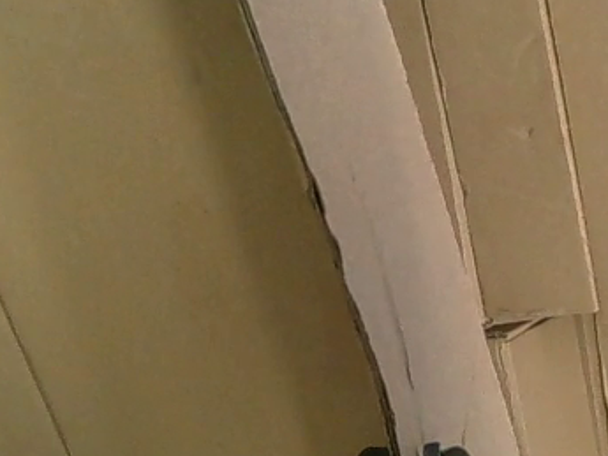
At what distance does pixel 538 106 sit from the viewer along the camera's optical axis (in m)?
0.306

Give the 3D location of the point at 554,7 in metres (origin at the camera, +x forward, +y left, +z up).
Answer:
(0.294, -0.111, 0.098)

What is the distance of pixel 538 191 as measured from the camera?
31.3cm

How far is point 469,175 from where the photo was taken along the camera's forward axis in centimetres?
33.7

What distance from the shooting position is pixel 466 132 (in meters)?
0.335

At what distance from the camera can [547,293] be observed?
1.044 feet

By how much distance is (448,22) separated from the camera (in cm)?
33.2

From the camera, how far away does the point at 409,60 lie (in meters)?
0.352

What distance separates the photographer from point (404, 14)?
1.149 feet

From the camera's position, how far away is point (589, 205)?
29.7cm
